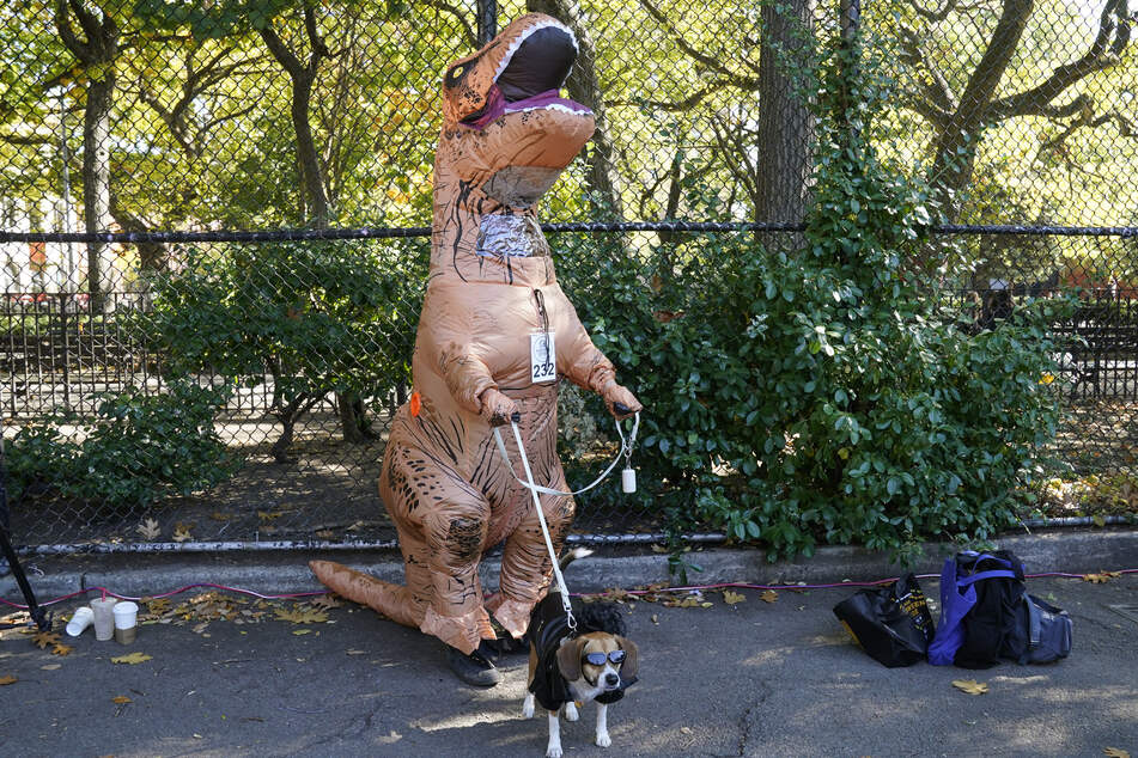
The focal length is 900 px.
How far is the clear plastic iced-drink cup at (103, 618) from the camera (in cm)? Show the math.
Edges: (104, 597), (100, 641)
Actual span: about 20.0 cm
Span in pixels = sqrt((104 - 100)^2 + (641 - 597)^2) = 44 px
Distance from the camera = focal length * actual span / span in pixels = 900 * 20.0 / 44 = 409.1 cm
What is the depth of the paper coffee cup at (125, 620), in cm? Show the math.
Edges: (125, 600), (125, 644)
Actual span: about 19.5 cm
Span in pixels = 644 - 600 = 44 px
Distance from the camera = focal length * actual span / span in pixels = 900 * 19.5 / 44 = 398.9 cm
